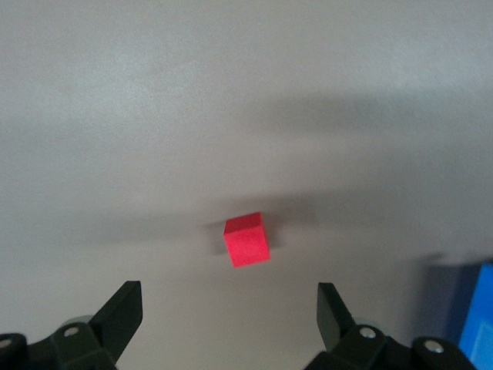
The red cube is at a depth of 257 mm.
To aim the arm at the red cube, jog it 7 mm right and 11 mm up.
